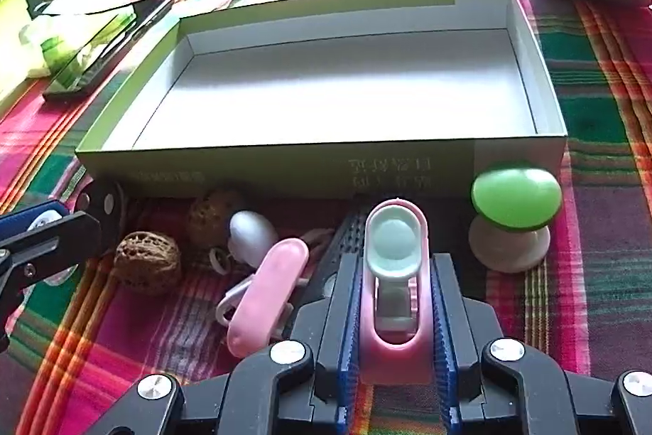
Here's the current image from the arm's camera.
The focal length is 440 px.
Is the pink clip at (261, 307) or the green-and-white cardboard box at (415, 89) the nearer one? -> The pink clip.
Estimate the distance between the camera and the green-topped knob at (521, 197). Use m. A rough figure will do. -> 0.15m.
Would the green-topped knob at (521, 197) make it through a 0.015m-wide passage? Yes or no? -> No.
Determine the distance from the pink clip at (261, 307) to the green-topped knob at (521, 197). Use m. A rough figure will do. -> 0.10m.
